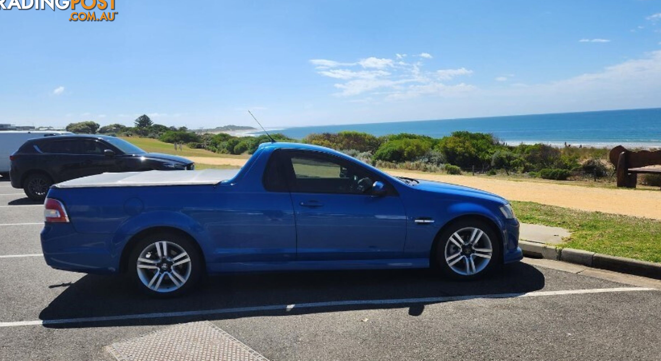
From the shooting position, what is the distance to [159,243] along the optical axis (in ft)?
16.1

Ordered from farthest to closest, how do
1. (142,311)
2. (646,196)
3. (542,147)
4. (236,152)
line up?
(236,152), (542,147), (646,196), (142,311)

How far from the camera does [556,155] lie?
88.6ft

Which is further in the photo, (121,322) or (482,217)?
(482,217)

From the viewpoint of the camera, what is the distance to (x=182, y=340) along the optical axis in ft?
13.0

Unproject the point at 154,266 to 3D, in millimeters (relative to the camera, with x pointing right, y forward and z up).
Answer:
(-1774, 4940, -867)

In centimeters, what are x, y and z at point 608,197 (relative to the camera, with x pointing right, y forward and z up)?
(728, 1285, -44)

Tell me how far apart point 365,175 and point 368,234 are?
64cm

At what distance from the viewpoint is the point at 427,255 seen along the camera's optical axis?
537 cm

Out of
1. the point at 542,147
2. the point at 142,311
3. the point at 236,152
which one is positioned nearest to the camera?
the point at 142,311

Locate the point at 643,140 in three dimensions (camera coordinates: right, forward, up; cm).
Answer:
(3953, 6210, 508)

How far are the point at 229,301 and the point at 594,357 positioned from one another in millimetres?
3225

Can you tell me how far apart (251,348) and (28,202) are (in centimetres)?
1049

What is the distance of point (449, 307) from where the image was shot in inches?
185

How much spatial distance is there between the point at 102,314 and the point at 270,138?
2.70 metres

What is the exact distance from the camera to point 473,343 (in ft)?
12.9

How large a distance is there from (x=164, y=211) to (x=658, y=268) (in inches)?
220

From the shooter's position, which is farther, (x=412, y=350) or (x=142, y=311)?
(x=142, y=311)

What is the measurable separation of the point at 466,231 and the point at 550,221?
151 inches

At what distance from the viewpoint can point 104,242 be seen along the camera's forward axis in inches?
191

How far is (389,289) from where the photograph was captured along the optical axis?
17.3 feet

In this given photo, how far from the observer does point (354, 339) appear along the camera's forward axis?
13.1 feet

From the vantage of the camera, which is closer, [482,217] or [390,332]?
[390,332]
